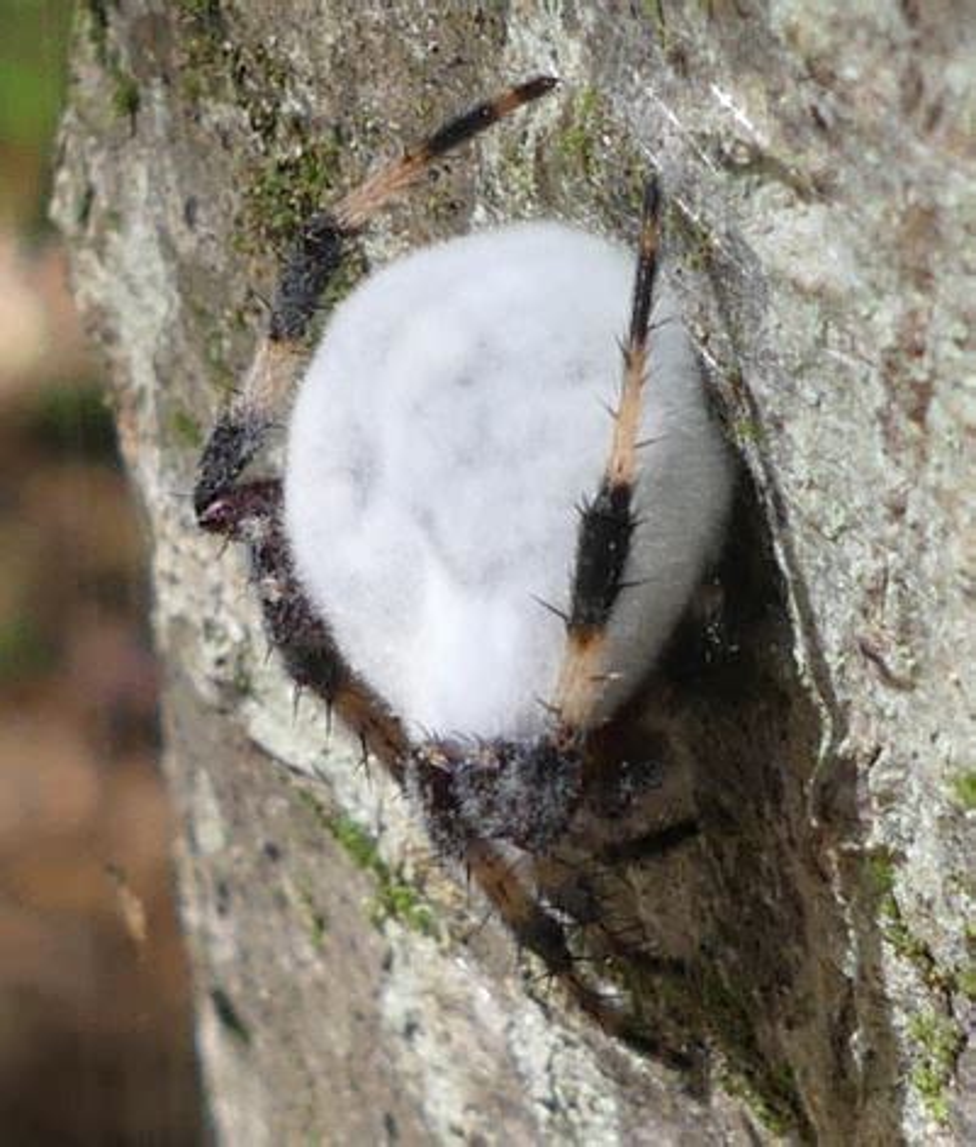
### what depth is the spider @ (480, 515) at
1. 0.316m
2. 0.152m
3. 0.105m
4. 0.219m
3

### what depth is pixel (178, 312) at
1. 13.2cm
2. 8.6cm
1

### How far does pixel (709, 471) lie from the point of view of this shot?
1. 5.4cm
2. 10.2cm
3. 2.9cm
2

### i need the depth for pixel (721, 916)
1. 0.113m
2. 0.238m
1

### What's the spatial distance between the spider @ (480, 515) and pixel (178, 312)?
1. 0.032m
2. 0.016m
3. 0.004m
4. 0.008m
1

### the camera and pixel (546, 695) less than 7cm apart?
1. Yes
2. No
2

